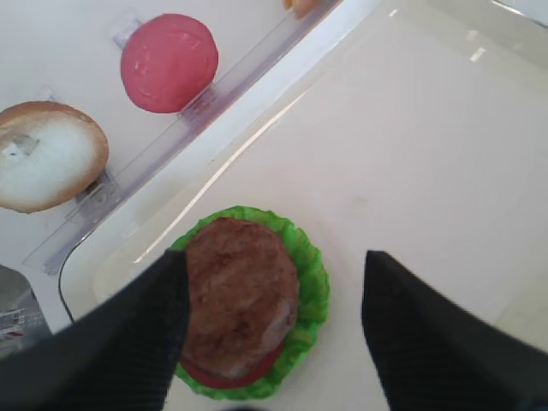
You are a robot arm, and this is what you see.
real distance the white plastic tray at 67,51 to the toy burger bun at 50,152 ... 7.2 inches
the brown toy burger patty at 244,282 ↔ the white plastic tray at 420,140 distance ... 6.1 inches
